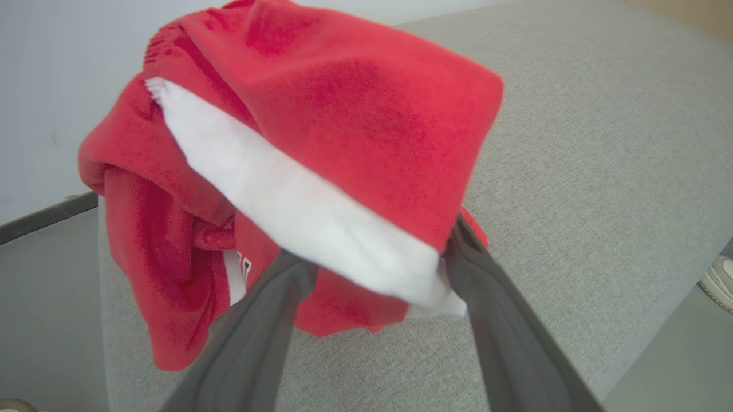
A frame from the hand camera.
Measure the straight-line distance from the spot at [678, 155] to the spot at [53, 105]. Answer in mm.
957

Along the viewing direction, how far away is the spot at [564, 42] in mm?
406

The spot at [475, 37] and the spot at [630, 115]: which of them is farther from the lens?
spot at [475, 37]

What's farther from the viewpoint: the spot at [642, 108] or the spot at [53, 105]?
spot at [53, 105]

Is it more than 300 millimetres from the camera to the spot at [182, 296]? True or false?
False

